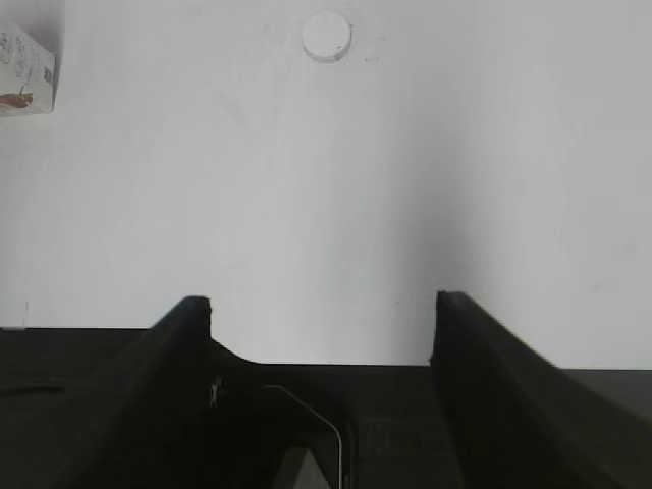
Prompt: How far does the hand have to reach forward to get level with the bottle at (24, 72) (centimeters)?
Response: Roughly 29.5 cm

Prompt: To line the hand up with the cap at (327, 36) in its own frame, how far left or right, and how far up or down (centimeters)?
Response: Right by 0.9 cm, up by 4.5 cm

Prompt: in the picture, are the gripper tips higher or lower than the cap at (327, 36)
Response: Lower

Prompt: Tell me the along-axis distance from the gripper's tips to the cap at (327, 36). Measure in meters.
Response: Roughly 0.324 m

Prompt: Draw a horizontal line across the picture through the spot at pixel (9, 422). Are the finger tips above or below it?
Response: Above

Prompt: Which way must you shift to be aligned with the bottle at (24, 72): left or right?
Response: Left

